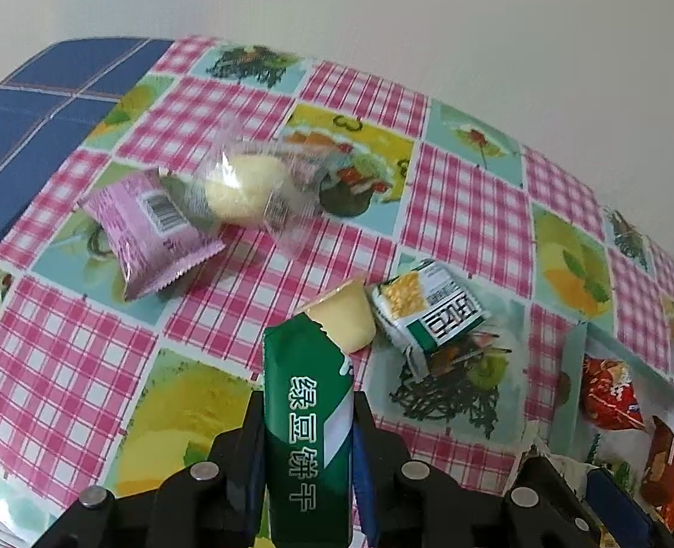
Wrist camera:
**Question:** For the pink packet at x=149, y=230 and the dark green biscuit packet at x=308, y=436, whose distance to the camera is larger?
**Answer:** From the camera's viewpoint, the farther of the pink packet at x=149, y=230 and the dark green biscuit packet at x=308, y=436 is the pink packet.

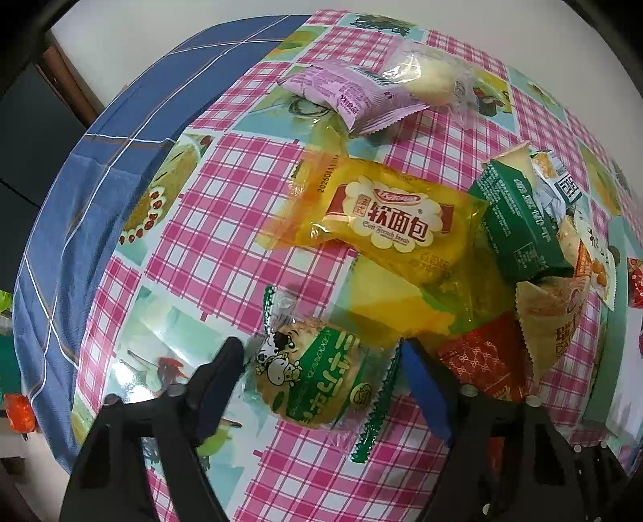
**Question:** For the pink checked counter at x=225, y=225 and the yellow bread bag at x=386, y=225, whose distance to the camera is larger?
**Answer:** From the camera's viewpoint, the farther of the pink checked counter at x=225, y=225 and the yellow bread bag at x=386, y=225 is the pink checked counter.

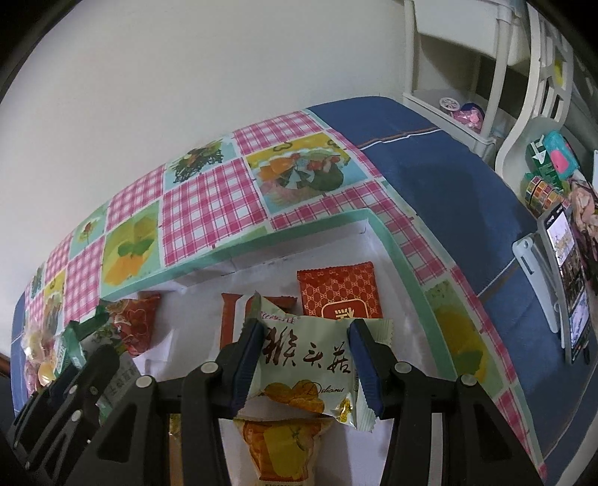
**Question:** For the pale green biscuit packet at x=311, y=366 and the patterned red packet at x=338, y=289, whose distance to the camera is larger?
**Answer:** From the camera's viewpoint, the farther of the pale green biscuit packet at x=311, y=366 and the patterned red packet at x=338, y=289 is the patterned red packet.

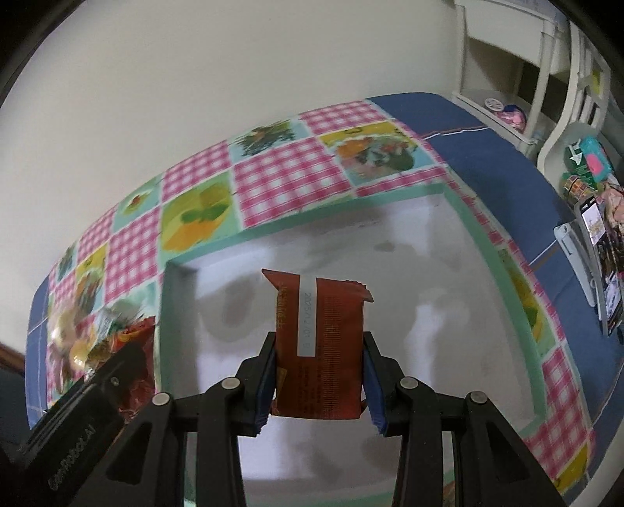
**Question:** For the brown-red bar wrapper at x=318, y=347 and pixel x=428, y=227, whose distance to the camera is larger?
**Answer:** From the camera's viewpoint, the farther of the brown-red bar wrapper at x=318, y=347 and pixel x=428, y=227 is pixel x=428, y=227.

